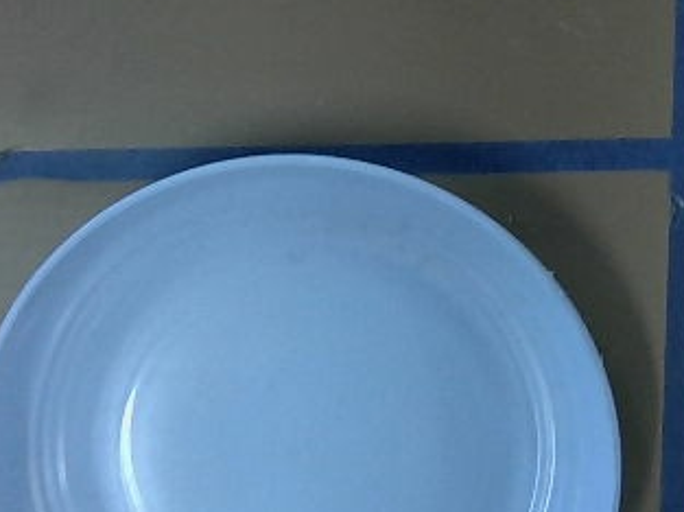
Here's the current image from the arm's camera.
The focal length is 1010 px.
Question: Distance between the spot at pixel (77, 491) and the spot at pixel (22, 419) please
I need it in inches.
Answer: 1.2 inches

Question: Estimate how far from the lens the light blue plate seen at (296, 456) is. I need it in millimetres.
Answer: 332 millimetres

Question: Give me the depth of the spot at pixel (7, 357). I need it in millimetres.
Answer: 320 millimetres

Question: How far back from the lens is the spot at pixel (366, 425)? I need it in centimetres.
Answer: 32.8 centimetres

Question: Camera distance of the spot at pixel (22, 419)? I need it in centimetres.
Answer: 33.0 centimetres

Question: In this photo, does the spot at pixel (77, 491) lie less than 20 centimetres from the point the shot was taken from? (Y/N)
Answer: N

